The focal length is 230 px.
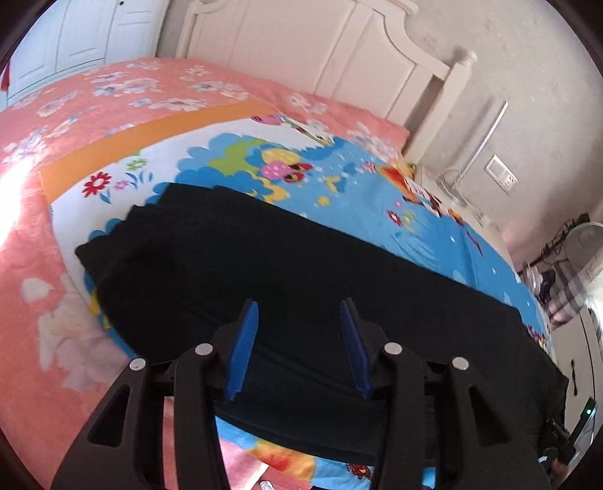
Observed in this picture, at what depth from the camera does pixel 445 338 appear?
0.204 meters

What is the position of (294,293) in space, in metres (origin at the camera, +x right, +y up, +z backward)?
(-0.005, -0.035, -0.181)

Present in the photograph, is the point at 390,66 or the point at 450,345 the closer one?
the point at 450,345

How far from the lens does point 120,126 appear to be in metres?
0.307

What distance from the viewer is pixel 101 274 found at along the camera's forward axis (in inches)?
4.84

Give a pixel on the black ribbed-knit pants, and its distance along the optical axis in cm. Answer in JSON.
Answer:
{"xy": [286, 286], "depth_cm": 18.2}

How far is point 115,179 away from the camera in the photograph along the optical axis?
21.6cm

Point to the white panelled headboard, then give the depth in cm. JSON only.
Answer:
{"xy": [301, 48], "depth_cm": 72.5}

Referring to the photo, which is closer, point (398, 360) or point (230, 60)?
point (398, 360)

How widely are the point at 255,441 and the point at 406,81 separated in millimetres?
1016

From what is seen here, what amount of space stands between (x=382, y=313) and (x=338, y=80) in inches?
36.66

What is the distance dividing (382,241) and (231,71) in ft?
3.325

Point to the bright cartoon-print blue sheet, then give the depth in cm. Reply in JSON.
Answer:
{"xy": [377, 211], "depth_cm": 35.8}

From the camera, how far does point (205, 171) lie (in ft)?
0.954

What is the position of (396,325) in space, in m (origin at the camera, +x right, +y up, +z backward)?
(0.089, -0.072, -0.197)

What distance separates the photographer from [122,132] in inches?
11.37

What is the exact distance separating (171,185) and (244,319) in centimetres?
19.5

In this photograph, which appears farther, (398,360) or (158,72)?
(158,72)

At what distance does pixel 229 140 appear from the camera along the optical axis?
359 millimetres

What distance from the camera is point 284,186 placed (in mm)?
328
